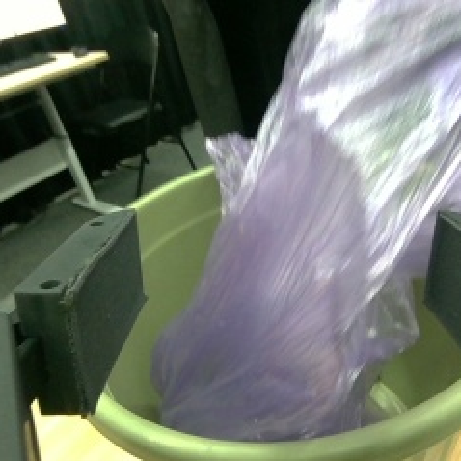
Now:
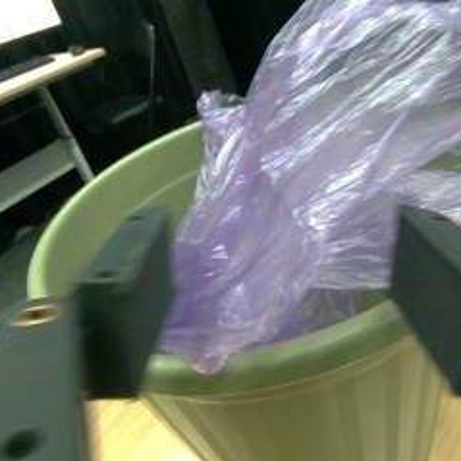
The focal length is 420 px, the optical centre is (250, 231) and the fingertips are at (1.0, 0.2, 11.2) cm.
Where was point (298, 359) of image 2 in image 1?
[323, 459]
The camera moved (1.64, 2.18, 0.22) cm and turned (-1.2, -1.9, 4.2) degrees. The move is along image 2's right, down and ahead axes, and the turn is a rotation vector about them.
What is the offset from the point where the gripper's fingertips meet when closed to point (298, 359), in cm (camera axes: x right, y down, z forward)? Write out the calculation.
Match in image 1: (323, 459)
Lens distortion: small
Corrected for the turn = (323, 459) rotated by (1.2, 1.9, -4.2) degrees = (353, 443)
Disparity in y = 443 − 359 = 84 px
Pixels from centre = 443 − 231 = 212 px
Depth = (focal length × move down − pixels from centre × move ahead) / disparity = (420 × 2.18 − 212 × 0.22) / 84 = (915.6 − 46.64) / 84 = 868.96 / 84 = 10.3 cm
Right of the camera = (x − centre x) × depth / focal length = (298 − 250) × 10.3 / 420 = 1.2 cm
Down from the camera = (y − centre y) × depth / focal length = (359 − 231) × 10.3 / 420 = 3.1 cm
Offset = (right, down, depth) − fingertips = (1.2, 3.1, 10.3) − (1.0, 0.2, 11.2) = (0.2, 2.9, -0.9) cm
Between the fingers? no
